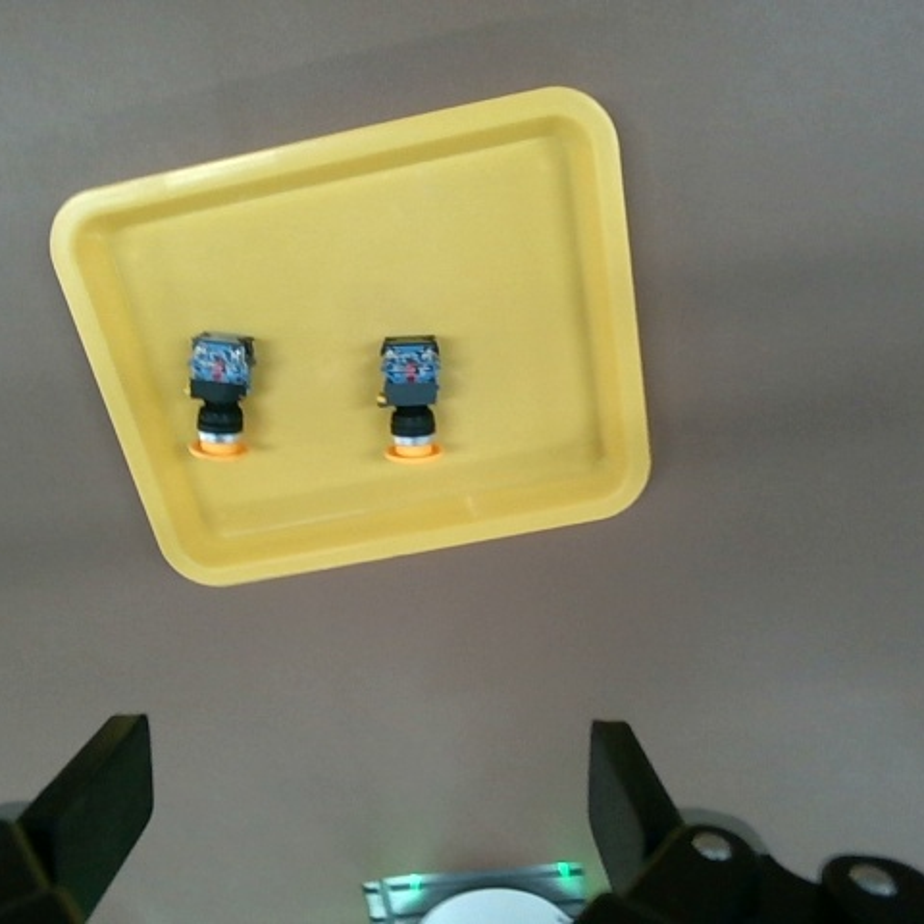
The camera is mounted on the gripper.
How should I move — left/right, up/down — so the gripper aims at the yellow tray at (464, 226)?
right by 3.6 centimetres; up by 17.1 centimetres

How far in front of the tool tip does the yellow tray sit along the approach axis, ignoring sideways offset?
31.2 centimetres

